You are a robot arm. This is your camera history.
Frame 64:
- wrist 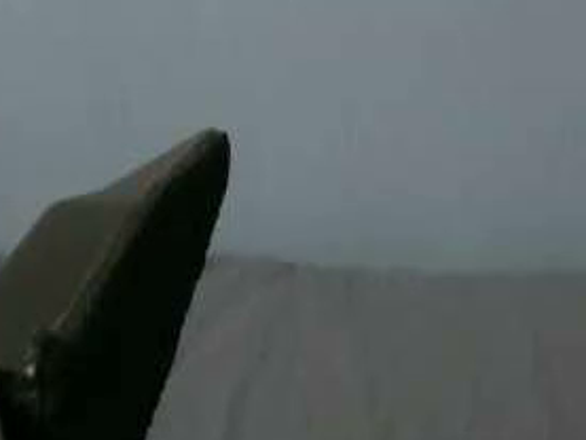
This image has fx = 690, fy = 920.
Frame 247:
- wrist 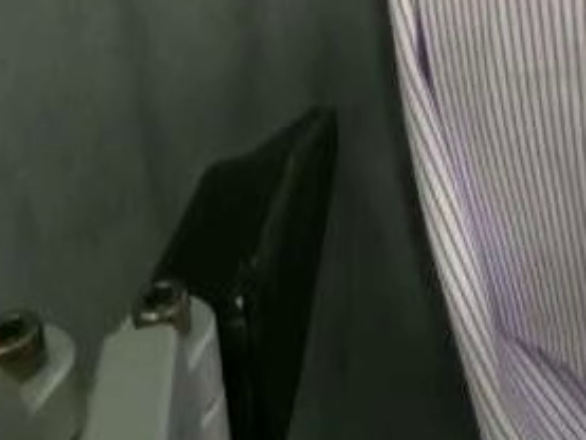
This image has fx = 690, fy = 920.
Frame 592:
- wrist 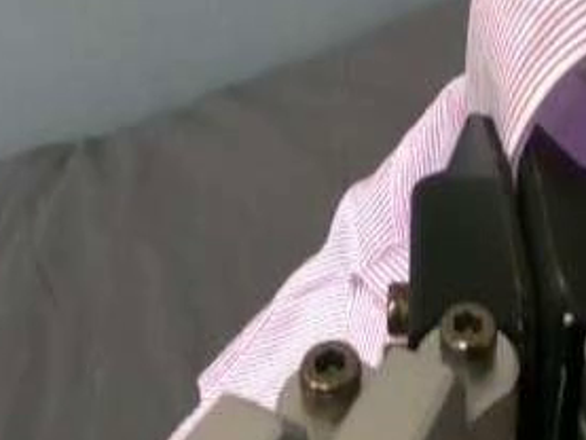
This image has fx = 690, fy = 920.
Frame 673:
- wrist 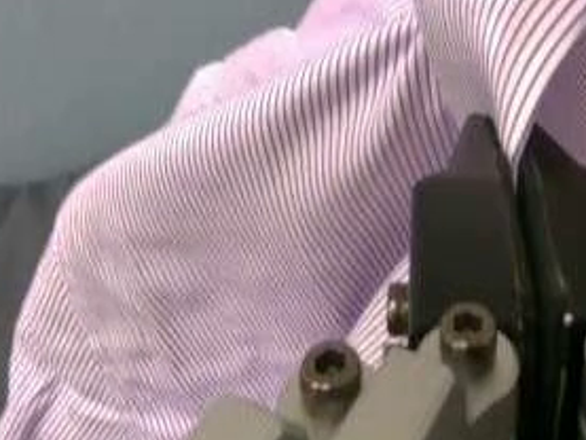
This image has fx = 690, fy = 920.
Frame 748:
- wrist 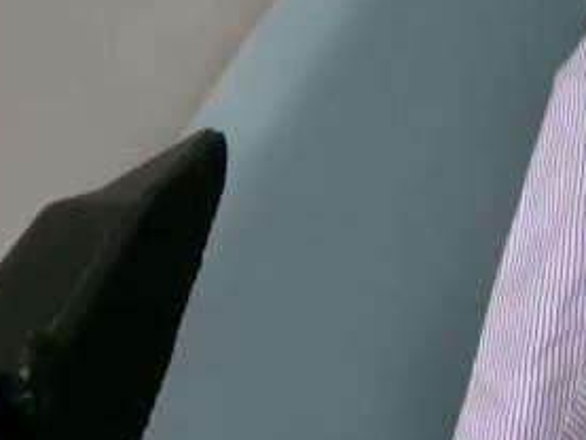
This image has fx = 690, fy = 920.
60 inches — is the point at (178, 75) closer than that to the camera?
Yes.
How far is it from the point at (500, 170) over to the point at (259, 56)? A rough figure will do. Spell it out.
Twelve inches.
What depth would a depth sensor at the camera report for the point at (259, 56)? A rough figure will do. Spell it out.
Twenty-seven inches.
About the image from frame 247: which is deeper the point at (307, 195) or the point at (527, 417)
The point at (527, 417).
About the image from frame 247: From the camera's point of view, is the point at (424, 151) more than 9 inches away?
No.
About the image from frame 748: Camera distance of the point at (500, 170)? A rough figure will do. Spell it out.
Thirty-one inches.
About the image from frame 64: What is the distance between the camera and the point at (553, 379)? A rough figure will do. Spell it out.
Twenty-two inches.
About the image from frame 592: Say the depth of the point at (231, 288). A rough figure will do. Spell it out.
Seventeen inches.
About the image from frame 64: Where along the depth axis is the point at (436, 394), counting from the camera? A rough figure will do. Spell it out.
Twenty-three inches.
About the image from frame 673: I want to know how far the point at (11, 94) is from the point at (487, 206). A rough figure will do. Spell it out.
Twenty-five inches.
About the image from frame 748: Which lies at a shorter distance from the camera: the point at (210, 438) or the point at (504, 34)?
The point at (210, 438).
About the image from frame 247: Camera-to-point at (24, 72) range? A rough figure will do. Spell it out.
Six inches.
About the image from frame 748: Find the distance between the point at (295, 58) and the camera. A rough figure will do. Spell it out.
Twenty-six inches.
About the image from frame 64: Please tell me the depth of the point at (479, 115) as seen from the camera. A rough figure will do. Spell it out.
Thirty inches.
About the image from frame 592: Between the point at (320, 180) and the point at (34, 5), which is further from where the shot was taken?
The point at (34, 5).
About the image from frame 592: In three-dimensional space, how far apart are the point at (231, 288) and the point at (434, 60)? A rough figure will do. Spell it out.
Eight inches.
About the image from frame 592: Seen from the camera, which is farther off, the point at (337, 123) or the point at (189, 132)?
The point at (189, 132).
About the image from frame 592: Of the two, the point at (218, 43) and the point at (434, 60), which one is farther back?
The point at (218, 43).
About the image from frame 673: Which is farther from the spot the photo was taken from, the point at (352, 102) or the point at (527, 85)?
The point at (352, 102).
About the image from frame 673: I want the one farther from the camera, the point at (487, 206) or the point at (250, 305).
The point at (250, 305).
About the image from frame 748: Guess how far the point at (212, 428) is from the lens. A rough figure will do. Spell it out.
Twenty-five inches.
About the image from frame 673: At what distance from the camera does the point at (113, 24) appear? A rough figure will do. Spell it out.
Twenty-five inches.
